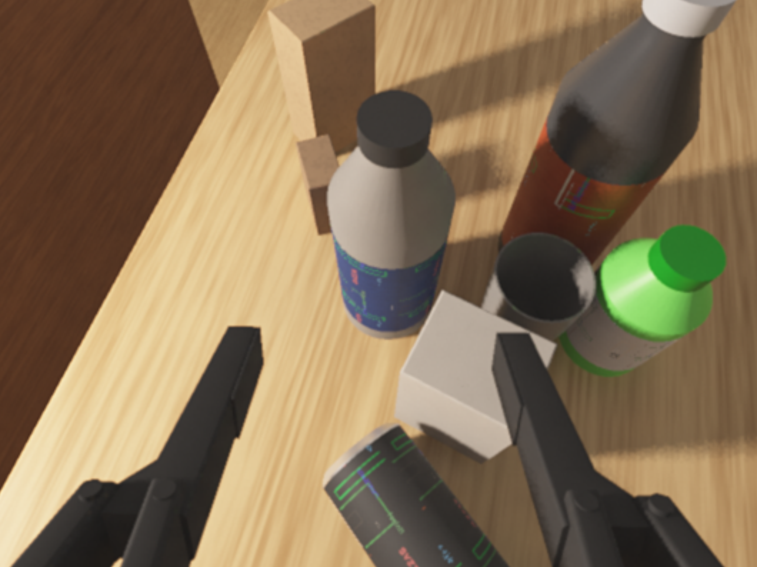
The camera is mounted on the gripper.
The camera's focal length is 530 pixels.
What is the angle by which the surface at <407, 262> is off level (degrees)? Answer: roughly 90°
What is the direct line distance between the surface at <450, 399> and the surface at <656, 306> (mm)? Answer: roughly 116 mm
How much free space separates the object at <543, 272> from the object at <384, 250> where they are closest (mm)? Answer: roughly 28 mm
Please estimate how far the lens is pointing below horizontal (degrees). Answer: roughly 65°
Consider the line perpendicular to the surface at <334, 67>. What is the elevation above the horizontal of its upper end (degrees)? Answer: roughly 0°
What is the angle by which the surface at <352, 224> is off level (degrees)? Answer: roughly 63°
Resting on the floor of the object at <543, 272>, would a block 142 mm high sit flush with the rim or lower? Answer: no
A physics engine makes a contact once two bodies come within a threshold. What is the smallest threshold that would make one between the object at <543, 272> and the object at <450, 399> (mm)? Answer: roughly 16 mm
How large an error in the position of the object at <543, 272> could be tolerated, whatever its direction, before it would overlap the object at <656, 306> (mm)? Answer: roughly 4 mm
